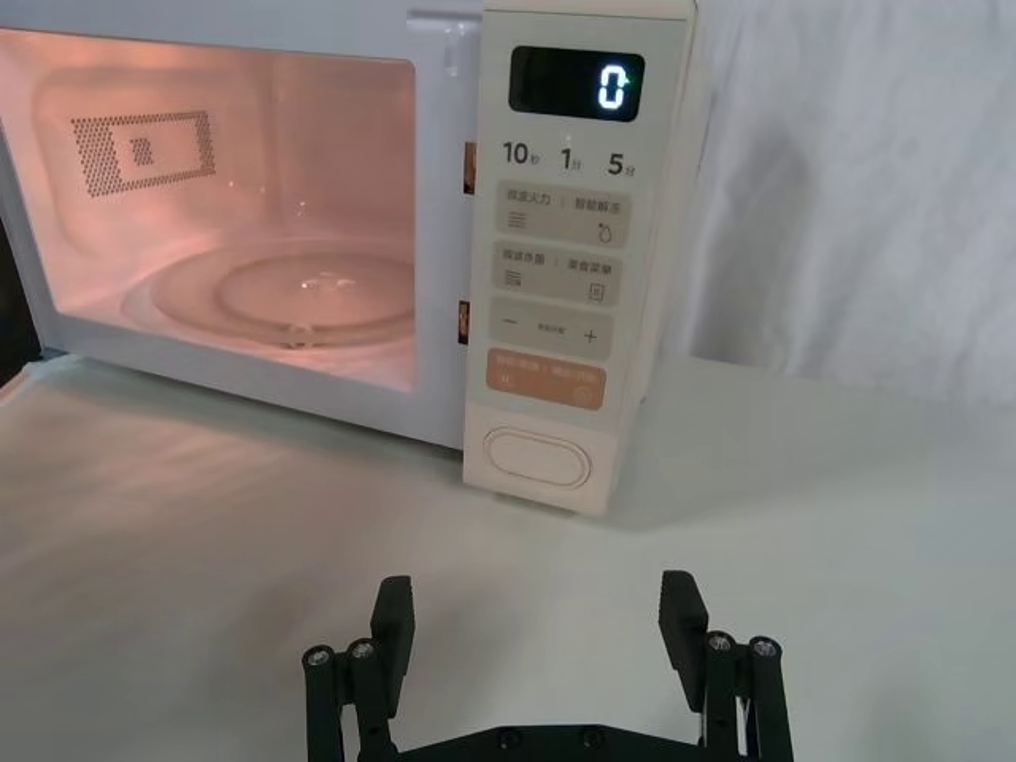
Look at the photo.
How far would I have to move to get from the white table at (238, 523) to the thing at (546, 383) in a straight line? 176 millimetres
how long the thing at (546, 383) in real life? 57 millimetres
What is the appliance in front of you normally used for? It is a microwave, normally used for heating food and drinks.
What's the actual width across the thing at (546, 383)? 21 millimetres
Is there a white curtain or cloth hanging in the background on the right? Yes, there is.
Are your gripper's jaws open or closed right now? They are open.
